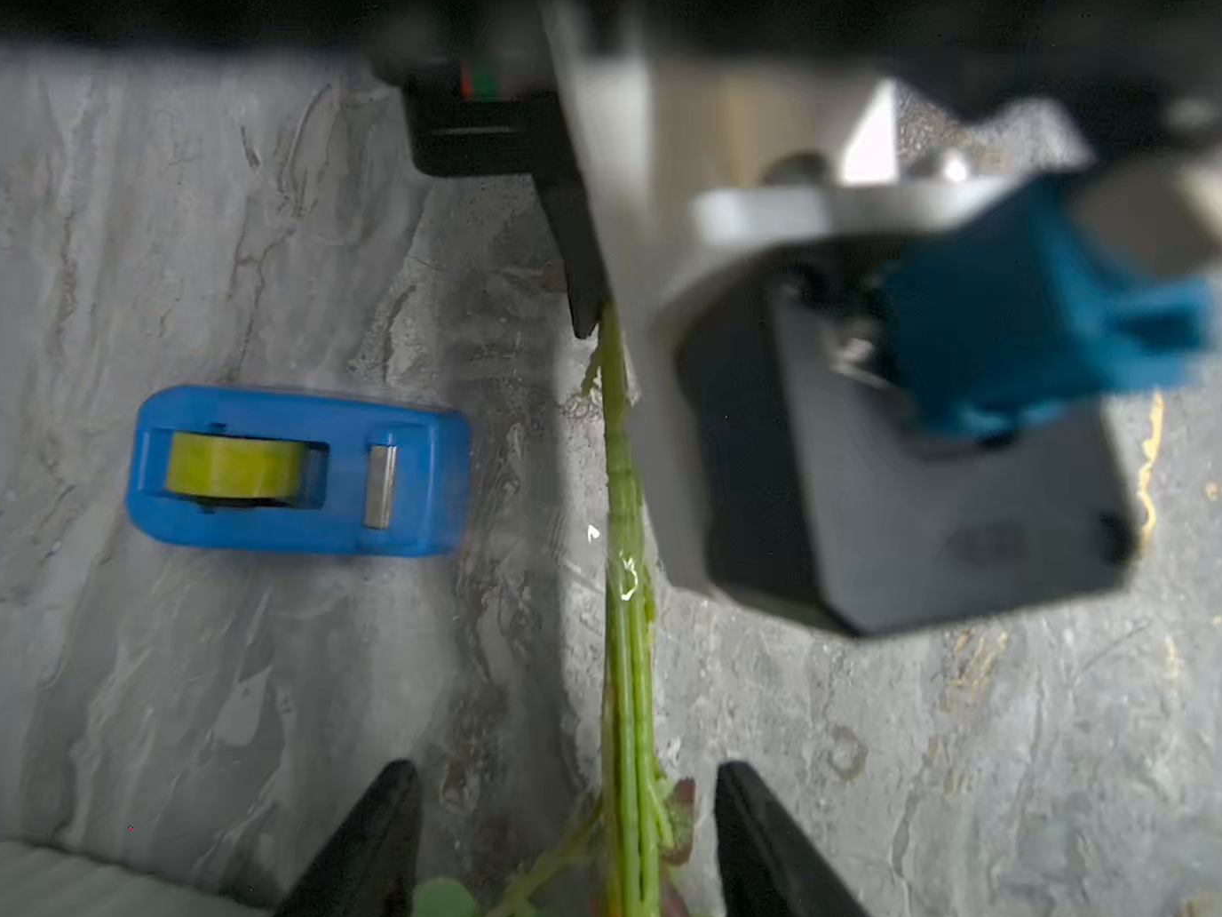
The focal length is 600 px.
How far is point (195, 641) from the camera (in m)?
0.263
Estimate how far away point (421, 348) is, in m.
0.234
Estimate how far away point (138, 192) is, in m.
0.275
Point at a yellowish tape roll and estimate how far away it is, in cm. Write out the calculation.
Pixel: (235, 469)
Opposite edges: (168, 462), (301, 474)
Span in pixels = √((301 - 168)² + (474 - 462)²) = 134 px
Physical span ≈ 4.1 cm
Distance from the camera = focal length · physical span / span in pixels = 600 · 4.1 / 134 = 18.4 cm
